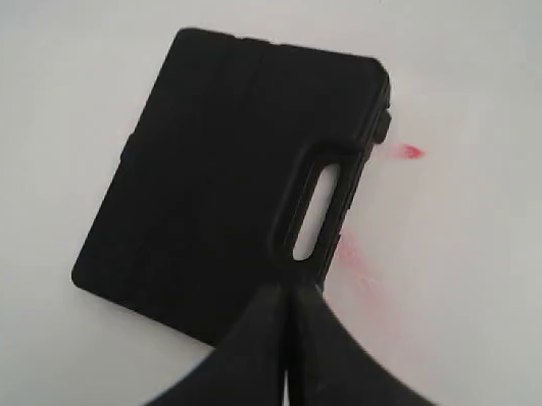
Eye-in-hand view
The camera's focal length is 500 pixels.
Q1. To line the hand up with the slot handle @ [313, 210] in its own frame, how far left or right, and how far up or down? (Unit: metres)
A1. Move the gripper 0.033m right and 0.092m down.

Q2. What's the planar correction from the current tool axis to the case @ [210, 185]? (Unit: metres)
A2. It's 0.059m left and 0.063m down.

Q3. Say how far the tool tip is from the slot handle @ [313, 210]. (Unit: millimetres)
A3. I estimate 344mm.

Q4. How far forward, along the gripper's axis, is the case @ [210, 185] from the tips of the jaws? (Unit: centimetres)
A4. Roughly 31.7cm ahead of the tips.

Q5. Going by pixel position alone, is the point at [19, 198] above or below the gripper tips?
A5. The point at [19, 198] appears above the gripper tips in the frame.

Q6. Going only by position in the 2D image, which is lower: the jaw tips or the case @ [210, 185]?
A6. In the 2D image, the jaw tips appear lower than the case @ [210, 185].

